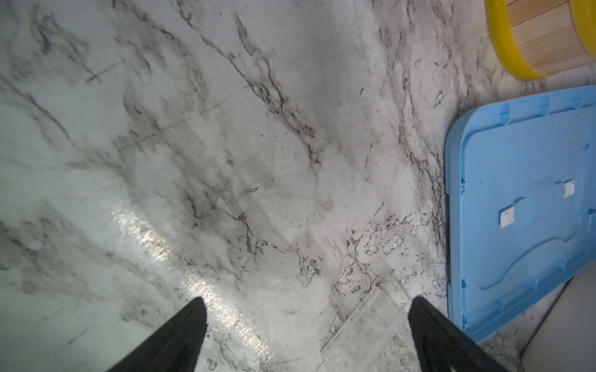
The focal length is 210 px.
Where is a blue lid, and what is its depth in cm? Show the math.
Position in the image: (520, 149)
Edges: (520, 98), (520, 313)
Span in pixels = 313 - 98 = 215 px
Real span: about 24.8 cm
Distance = focal length * real span / span in pixels = 210 * 24.8 / 215 = 24.2 cm
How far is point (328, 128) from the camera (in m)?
0.157
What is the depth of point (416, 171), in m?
0.194
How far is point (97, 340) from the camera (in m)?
0.122
